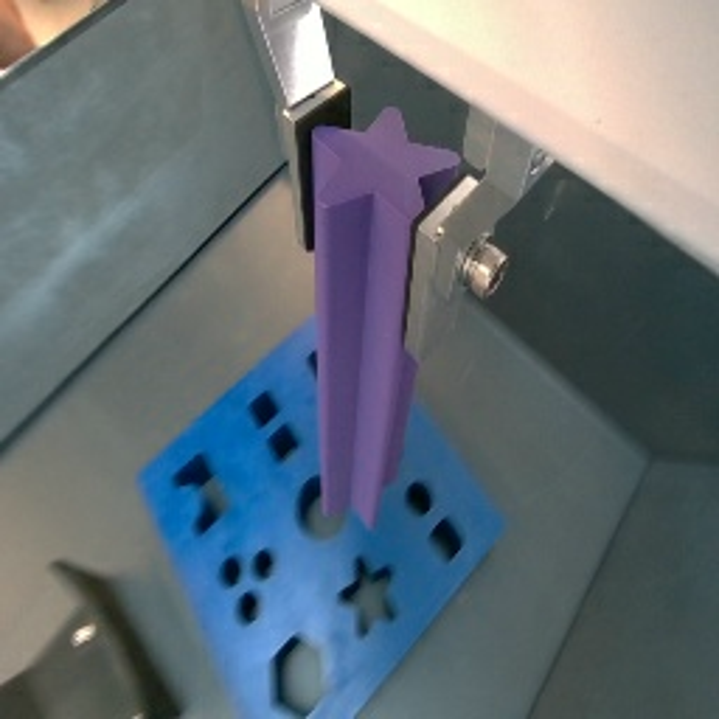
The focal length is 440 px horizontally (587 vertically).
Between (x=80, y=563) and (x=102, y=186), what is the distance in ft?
0.97

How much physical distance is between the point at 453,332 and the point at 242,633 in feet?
1.00

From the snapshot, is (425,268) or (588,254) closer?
(425,268)

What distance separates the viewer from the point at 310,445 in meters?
0.39

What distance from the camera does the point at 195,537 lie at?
366 mm

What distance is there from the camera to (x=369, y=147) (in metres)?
0.13

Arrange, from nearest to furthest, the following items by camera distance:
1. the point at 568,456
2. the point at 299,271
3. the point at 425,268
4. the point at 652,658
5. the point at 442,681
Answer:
the point at 425,268, the point at 652,658, the point at 442,681, the point at 568,456, the point at 299,271

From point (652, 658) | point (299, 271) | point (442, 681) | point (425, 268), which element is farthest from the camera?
point (299, 271)

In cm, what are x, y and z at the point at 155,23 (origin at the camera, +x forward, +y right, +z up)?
(49.8, -22.4, 28.9)

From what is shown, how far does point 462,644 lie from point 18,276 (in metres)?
0.51

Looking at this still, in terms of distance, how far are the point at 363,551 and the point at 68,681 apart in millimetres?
266

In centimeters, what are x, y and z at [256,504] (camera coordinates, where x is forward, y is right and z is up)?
(37.4, -8.1, -9.3)

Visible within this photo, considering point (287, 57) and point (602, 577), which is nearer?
point (287, 57)

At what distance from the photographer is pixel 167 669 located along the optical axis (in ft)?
1.23

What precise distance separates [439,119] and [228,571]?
0.37 meters

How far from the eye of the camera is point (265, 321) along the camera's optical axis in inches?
19.59

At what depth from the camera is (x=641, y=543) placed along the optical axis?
37.6cm

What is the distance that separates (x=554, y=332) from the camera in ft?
1.45

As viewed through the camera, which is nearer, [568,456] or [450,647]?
[450,647]

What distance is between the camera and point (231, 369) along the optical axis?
478 millimetres

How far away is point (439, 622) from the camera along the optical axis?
38.0cm

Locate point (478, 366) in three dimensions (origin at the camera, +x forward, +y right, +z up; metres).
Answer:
(0.466, 0.136, -0.006)

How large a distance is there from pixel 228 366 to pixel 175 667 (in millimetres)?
220
